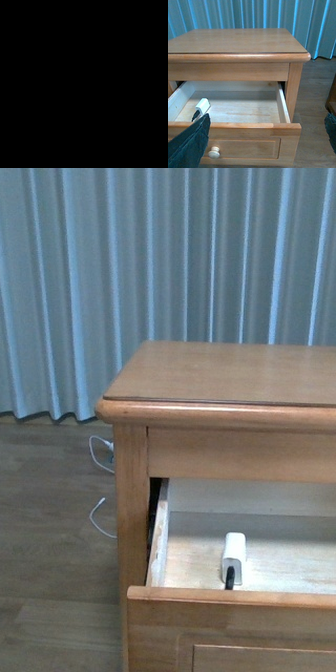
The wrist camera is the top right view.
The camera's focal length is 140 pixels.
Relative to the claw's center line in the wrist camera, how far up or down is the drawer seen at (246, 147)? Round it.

Down by 0.20 metres.

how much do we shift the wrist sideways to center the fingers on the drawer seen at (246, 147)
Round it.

Left by 0.02 metres.

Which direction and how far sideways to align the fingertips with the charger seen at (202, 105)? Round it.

Left by 0.17 metres.

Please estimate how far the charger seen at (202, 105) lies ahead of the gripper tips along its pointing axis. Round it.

0.28 metres.

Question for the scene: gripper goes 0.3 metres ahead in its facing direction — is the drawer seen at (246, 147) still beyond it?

Nope.

